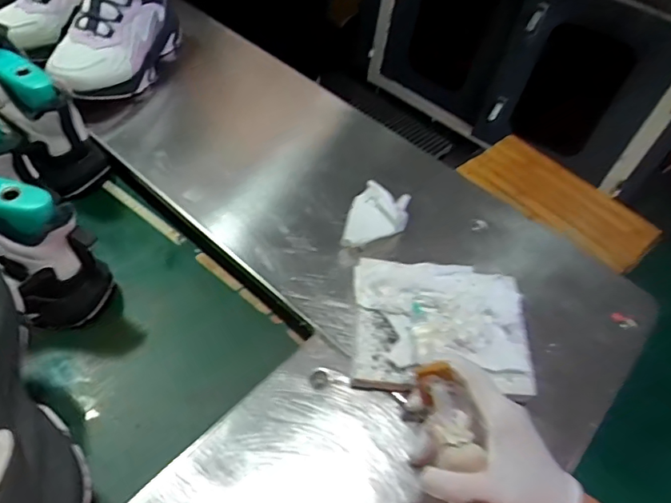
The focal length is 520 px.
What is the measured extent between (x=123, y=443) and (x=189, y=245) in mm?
220

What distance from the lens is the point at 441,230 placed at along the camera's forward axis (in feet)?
1.959

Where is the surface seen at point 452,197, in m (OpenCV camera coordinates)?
(0.138, -0.065, 0.619)

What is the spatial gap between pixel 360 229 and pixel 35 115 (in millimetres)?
359

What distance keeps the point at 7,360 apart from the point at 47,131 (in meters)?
0.287

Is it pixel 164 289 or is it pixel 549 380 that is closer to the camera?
pixel 549 380

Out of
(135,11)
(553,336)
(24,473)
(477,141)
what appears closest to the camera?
(24,473)

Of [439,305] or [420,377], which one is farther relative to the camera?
[439,305]

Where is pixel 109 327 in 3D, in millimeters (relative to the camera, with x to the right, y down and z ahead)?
(-222, 75, 504)

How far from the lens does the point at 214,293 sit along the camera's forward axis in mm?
537

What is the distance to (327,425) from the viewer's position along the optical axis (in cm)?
43.2

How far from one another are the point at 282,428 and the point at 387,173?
1.124 feet

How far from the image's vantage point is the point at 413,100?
185.8cm

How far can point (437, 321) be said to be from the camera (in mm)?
472

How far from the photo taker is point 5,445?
30.9cm

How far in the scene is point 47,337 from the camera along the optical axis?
0.484 m

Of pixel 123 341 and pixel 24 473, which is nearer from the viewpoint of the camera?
pixel 24 473

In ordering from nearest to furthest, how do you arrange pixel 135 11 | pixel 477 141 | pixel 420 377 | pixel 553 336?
pixel 420 377 < pixel 553 336 < pixel 135 11 < pixel 477 141

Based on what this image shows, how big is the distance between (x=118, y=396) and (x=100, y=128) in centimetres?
36.2

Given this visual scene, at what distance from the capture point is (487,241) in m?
0.601

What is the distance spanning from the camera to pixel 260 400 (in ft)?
1.452

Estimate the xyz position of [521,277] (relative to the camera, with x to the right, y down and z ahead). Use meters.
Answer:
(0.195, 0.027, 0.552)

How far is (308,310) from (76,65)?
0.406 meters
